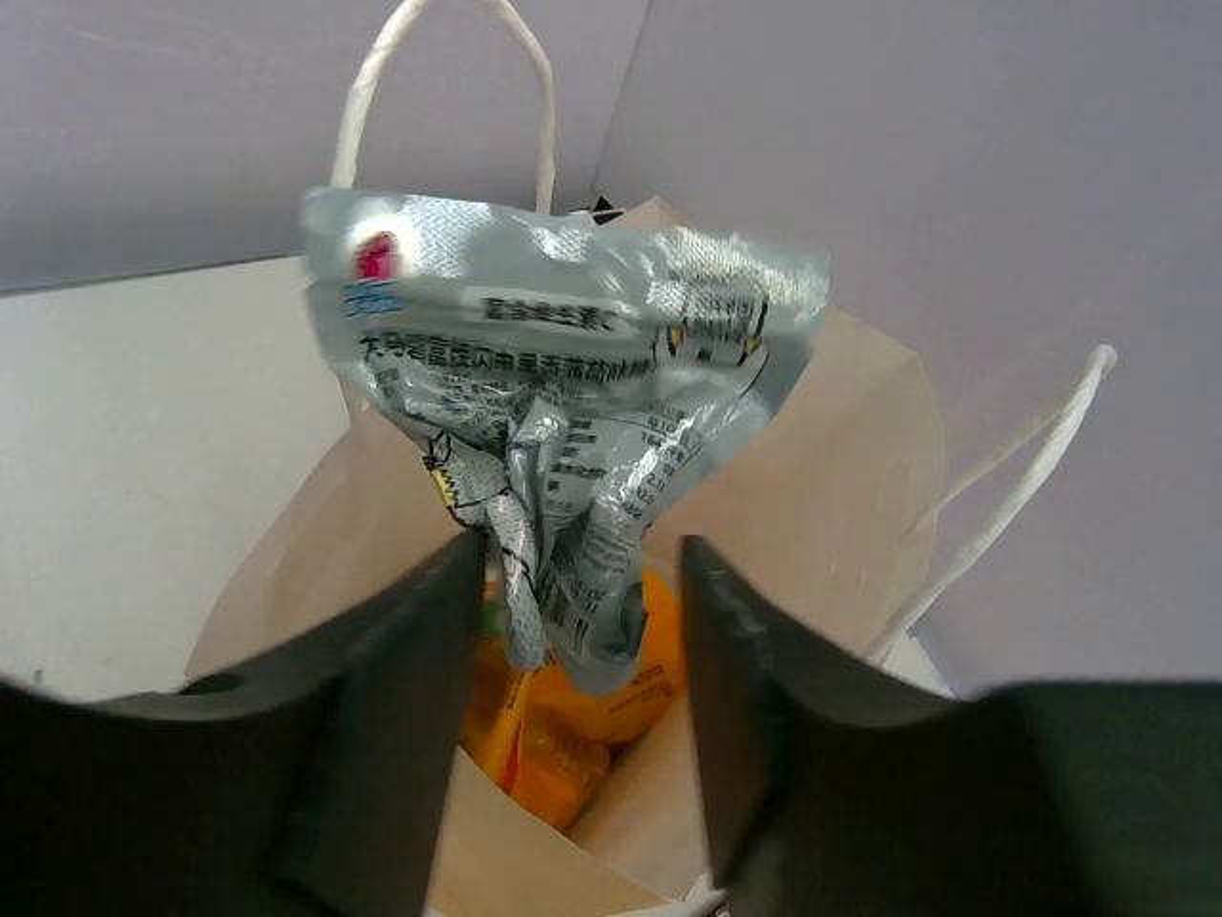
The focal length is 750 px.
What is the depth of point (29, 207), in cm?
47.3
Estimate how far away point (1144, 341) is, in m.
0.354
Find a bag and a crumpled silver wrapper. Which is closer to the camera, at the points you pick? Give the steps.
Bag: pixel (841, 478), depth ~ 29.0 cm
Crumpled silver wrapper: pixel (554, 363), depth ~ 12.3 cm
Compare the depths: 12.3 < 29.0
Closer to the camera: crumpled silver wrapper
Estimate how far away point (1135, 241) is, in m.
0.346
